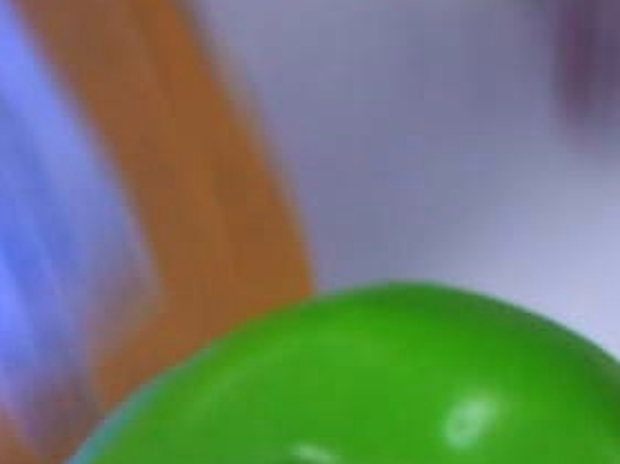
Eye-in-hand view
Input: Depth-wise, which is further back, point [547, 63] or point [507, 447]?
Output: point [547, 63]
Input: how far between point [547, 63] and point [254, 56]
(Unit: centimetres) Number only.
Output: 12.2
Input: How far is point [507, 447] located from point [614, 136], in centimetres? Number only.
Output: 30.5
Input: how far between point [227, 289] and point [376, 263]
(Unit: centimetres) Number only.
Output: 12.3
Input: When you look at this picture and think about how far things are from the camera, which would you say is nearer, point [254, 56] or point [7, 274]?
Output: point [7, 274]
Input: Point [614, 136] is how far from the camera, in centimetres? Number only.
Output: 36.9
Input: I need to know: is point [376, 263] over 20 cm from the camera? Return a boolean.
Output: true
